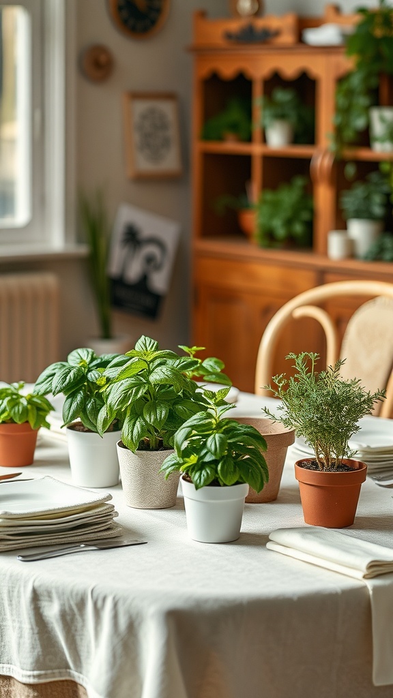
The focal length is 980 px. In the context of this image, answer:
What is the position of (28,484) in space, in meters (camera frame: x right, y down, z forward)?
(-0.25, 0.20, 1.45)

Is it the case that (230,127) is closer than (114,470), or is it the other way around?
(114,470)

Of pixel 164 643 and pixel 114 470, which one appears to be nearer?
pixel 164 643

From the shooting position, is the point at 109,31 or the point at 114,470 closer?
the point at 114,470

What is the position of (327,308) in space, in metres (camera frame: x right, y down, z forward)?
(0.48, -0.15, 3.58)

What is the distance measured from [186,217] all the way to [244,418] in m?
3.00

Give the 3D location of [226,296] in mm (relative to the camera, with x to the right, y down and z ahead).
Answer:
(125, -216, 4039)

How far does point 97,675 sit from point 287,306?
1.44m

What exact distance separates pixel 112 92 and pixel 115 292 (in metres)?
0.85

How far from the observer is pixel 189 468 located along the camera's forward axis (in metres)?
1.29

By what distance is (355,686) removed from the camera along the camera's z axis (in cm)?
119

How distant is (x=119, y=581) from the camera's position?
1.17 meters

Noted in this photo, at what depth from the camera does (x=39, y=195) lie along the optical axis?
4.04 meters

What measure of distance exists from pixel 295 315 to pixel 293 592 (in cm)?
135

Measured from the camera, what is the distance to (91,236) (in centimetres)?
403

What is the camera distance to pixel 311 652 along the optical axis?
1.16m

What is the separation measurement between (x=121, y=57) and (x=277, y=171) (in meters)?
0.83

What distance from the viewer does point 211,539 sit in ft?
4.27

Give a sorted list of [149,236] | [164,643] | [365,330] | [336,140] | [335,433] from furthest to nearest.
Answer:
[149,236] > [336,140] > [365,330] > [335,433] > [164,643]

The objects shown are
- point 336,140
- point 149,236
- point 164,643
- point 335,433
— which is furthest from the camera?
point 149,236

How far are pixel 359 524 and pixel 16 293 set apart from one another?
2654mm

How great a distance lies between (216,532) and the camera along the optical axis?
1.30 meters

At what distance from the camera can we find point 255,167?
13.0ft
